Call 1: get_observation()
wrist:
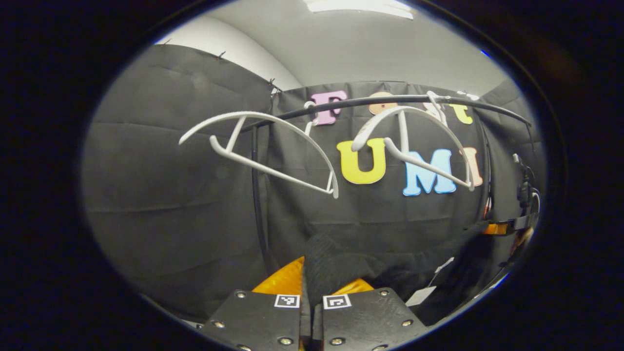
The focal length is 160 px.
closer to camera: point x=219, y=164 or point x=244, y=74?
Point x=219, y=164.

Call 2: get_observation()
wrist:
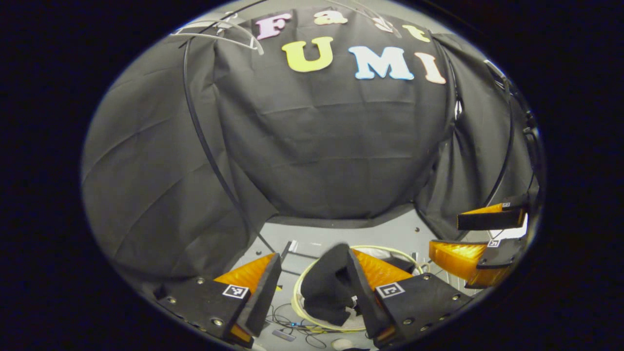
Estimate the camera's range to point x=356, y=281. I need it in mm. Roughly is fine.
77 mm.

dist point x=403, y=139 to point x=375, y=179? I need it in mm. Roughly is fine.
257 mm.

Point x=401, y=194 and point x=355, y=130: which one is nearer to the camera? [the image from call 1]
Point x=401, y=194.

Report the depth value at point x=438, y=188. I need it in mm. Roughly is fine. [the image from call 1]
651 mm.

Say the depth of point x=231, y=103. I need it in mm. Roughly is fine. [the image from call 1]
800 mm.

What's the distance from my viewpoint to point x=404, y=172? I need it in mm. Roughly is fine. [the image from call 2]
650 mm.

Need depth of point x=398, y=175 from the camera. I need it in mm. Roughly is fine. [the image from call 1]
742 mm.

